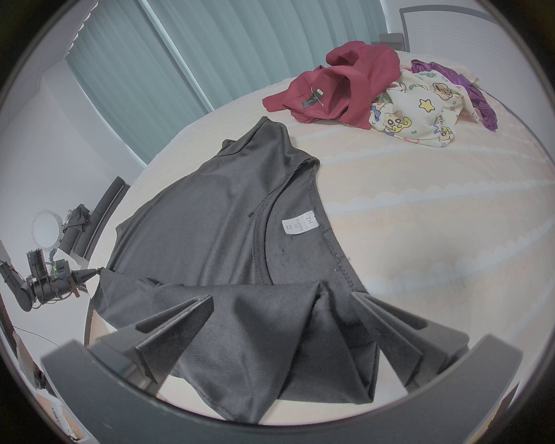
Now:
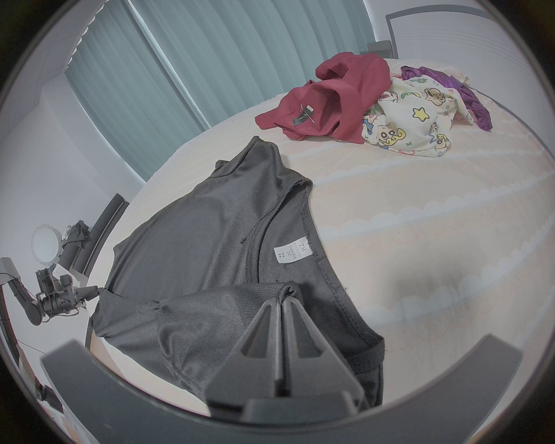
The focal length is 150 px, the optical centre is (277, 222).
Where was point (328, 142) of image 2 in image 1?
[336, 125]
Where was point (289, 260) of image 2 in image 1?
[296, 231]
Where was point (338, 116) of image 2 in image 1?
[347, 101]
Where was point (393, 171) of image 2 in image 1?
[398, 156]
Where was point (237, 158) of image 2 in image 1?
[244, 138]
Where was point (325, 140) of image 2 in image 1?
[333, 123]
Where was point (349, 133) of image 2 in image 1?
[356, 118]
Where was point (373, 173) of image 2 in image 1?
[378, 157]
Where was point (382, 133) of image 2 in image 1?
[389, 121]
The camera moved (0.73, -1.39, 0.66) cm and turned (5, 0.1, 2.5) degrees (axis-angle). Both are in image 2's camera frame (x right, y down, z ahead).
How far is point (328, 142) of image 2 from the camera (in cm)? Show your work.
Same point in image 1: (336, 125)
Lens distortion: too large to triangulate
Estimated depth: about 22.6 cm
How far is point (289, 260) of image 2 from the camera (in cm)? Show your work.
Same point in image 1: (296, 231)
Lens distortion: small
Corrected for the turn = (296, 231) rotated by (-5, -0.1, -2.5) degrees = (297, 243)
Disparity in y = 243 - 260 = -17 px
Pixels from centre = 243 - 222 = 21 px
Depth = (focal length * move down - pixels from centre * move ahead) / disparity = (150 * (-1.39) - 21 * 0.66) / (-17) = (-208.5 - 13.86) / (-17) = -222.36 / (-17) = 13.1 cm
